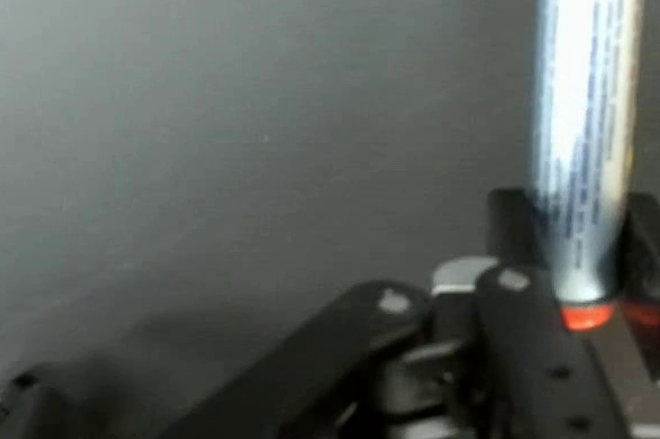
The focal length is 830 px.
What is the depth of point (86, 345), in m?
0.285
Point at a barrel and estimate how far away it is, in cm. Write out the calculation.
Pixel: (592, 50)
Edges: (537, 33), (640, 37)
Span in pixels = √((640 - 537)² + (37 - 33)²) = 103 px
True span ≈ 1.9 cm
Distance from the camera = focal length × true span / span in pixels = 830 × 1.9 / 103 = 15.3 cm
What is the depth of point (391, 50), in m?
0.245
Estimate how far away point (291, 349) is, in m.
0.109
